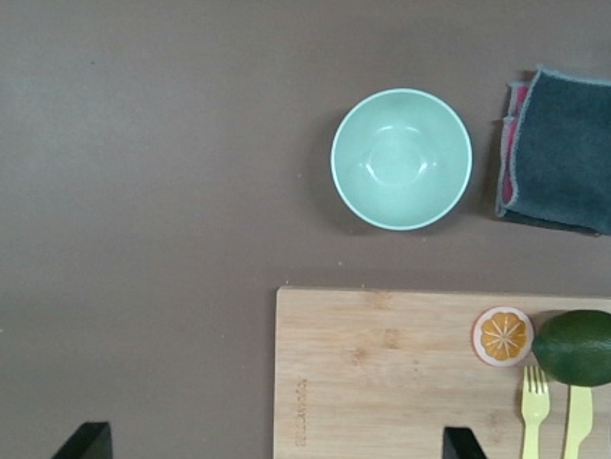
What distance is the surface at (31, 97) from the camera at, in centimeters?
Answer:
About 54.8 cm.
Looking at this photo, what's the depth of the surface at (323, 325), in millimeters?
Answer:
About 533 mm.
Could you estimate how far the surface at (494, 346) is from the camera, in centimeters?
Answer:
About 51.9 cm.
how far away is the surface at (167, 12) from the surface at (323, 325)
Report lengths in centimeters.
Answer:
About 33.1 cm.
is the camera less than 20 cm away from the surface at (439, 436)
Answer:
No.
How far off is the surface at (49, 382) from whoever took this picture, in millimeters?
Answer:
About 569 mm.
